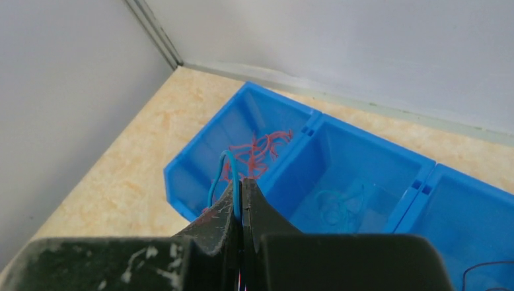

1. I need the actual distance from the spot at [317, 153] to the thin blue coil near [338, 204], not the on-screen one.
9.1 cm
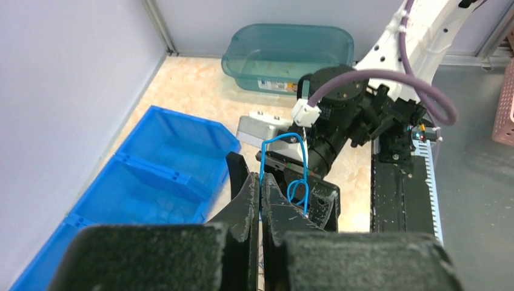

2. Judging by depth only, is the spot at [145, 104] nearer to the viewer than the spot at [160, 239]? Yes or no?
No
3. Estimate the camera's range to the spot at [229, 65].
77.5 cm
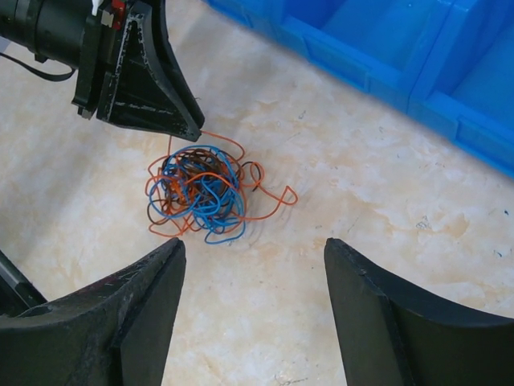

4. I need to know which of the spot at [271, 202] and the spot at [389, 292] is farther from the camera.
The spot at [271, 202]
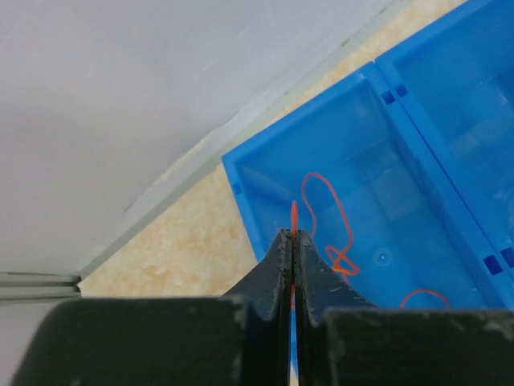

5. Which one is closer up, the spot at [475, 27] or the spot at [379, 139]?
The spot at [475, 27]
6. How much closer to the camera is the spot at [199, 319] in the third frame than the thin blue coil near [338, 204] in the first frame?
11.5 cm
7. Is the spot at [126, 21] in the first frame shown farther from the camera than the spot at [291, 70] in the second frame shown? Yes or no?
No
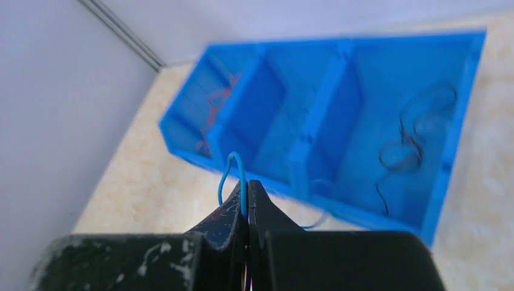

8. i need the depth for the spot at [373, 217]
30.0 cm
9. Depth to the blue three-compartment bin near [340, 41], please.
37.7 cm
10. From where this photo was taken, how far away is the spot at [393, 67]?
36.9 cm
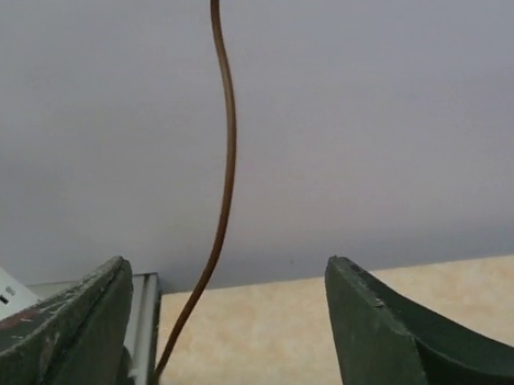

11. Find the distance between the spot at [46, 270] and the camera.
70.9 cm
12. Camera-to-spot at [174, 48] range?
59.4 cm
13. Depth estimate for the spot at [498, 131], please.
69.3 cm
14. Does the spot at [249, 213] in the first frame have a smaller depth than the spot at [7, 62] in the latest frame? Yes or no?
Yes
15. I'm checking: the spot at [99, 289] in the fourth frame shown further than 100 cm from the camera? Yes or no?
No
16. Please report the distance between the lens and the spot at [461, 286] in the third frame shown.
26.3 cm
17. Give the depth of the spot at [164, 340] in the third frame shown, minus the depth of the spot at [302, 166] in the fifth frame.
-20.1 cm
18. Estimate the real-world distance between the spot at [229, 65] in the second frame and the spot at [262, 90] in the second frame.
12.3 cm
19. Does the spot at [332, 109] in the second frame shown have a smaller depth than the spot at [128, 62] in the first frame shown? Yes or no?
Yes
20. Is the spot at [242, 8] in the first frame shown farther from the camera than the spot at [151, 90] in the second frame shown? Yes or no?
No
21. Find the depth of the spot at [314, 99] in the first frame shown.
57.7 cm
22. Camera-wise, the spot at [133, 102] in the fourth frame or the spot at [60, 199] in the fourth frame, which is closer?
The spot at [133, 102] in the fourth frame
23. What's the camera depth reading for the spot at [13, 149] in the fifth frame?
59.2 cm
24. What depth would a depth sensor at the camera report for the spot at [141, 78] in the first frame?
74.2 cm
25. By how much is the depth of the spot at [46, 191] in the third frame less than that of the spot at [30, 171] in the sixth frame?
20.5 cm
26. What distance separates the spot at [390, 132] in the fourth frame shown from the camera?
32.6 cm
